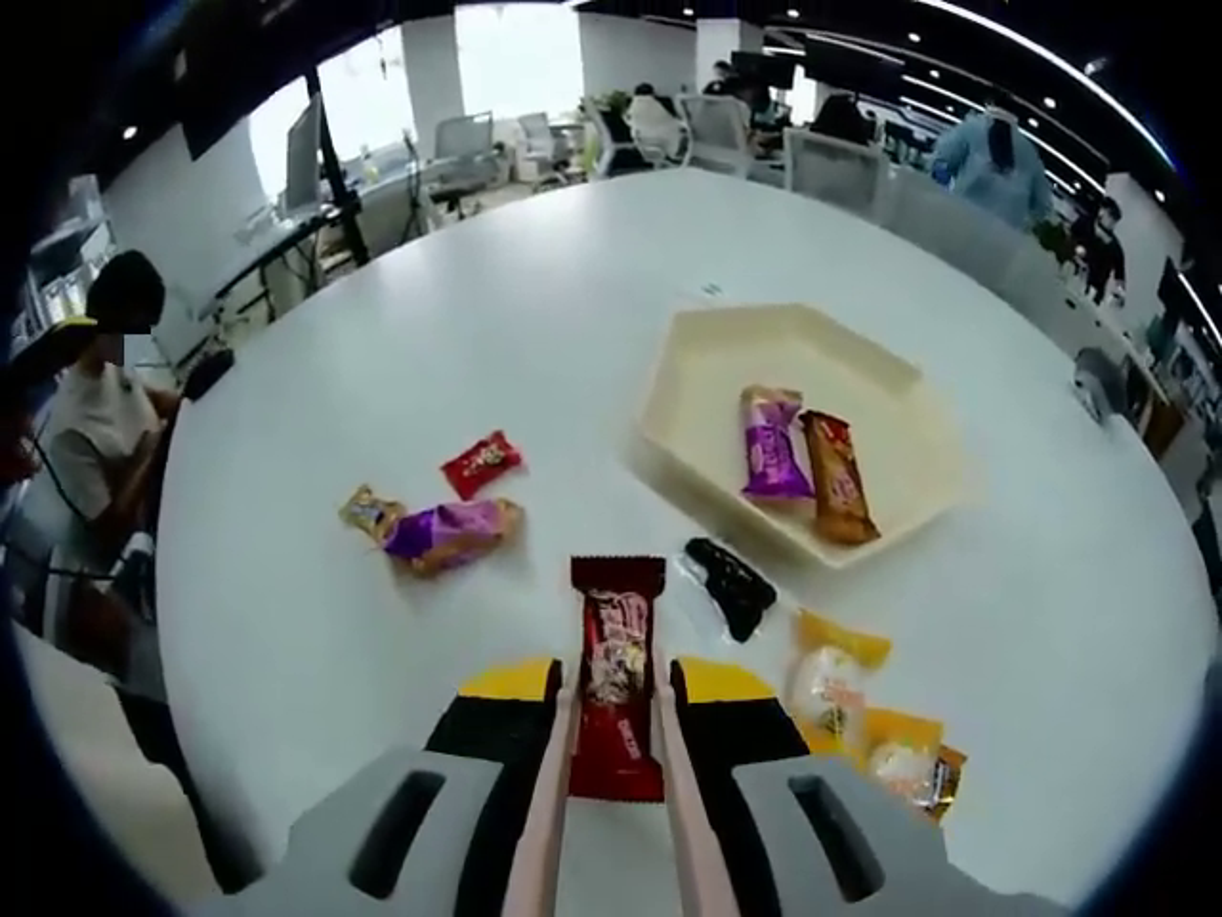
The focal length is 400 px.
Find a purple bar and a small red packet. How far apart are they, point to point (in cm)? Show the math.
Purple bar: pixel (772, 442), depth ≈ 20.4 cm
Small red packet: pixel (480, 463), depth ≈ 21.6 cm
Offset in the image plane ≈ 15.9 cm
Depth offset = 21.6 - 20.4 = 1.2 cm
Straight-line distance = sqrt(offset in the image plane^2 + depth offset^2) = sqrt(15.9^2 + 1.2^2) = 15.9 cm
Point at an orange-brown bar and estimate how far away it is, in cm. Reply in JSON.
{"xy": [837, 476], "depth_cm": 19.2}
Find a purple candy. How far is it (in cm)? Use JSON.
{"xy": [451, 533], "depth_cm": 17.8}
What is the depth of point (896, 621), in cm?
16.0
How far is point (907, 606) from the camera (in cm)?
16.4
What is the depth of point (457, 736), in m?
0.063
